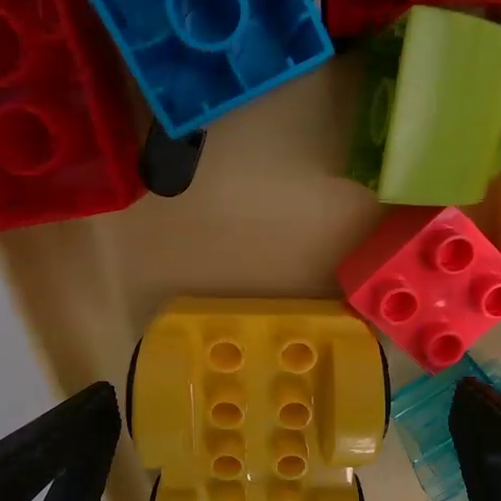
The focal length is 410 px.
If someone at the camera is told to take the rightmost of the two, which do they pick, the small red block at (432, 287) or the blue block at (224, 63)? the small red block
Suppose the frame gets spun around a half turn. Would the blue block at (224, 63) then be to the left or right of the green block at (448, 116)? right
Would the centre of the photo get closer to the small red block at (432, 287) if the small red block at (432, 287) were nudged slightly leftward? yes
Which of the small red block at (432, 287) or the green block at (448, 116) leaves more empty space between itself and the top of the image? the small red block
